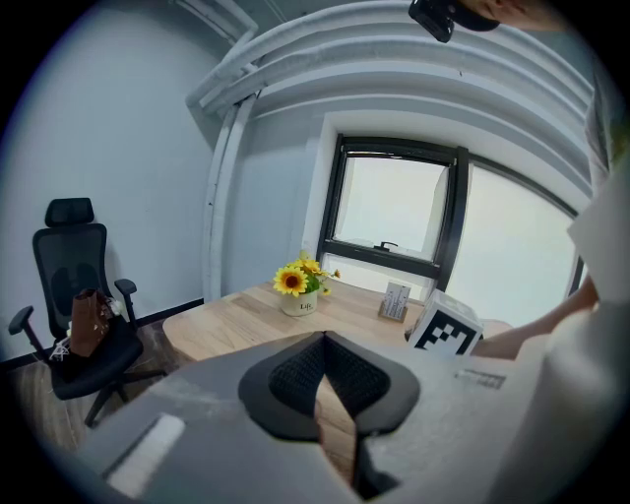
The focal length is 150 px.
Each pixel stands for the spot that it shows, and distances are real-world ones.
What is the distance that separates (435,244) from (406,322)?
71.1 centimetres

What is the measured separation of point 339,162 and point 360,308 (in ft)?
3.390

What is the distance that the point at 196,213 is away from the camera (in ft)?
3.860

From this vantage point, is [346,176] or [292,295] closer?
[292,295]

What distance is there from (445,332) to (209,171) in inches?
72.90

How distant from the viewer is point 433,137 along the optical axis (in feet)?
2.238

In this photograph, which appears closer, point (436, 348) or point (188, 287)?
point (436, 348)

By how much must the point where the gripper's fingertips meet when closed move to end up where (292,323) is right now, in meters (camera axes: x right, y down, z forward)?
(-0.081, 0.155, 0.305)

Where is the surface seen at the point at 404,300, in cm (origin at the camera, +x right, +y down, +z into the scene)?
(32.6, 17.7, 49.8)

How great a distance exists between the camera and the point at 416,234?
93.5cm

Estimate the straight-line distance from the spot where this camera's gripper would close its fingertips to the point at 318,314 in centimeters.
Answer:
40.3

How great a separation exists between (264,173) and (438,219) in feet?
4.317

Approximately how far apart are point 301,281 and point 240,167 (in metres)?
1.281

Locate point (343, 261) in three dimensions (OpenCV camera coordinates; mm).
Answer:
(202, 61, 1148)

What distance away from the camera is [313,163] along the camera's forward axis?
827mm

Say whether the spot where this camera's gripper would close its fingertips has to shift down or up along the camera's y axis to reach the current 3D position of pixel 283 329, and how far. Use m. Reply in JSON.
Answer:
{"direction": "down", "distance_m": 0.159}

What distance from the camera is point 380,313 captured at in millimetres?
515

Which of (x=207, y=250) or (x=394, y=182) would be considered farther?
(x=207, y=250)

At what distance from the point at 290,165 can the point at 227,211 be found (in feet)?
2.437

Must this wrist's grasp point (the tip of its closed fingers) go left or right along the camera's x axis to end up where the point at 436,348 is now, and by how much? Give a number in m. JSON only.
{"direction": "right", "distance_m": 0.117}

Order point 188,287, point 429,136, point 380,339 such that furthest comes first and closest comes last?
point 188,287 → point 429,136 → point 380,339

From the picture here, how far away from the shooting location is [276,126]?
0.950 meters

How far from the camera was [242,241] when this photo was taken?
1165 mm

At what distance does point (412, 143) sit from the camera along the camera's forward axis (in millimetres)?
797

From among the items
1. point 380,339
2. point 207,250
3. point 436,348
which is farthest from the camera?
point 207,250

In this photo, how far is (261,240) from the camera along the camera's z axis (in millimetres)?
1071

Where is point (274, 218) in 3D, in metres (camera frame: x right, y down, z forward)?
(-0.302, -0.251, 1.004)
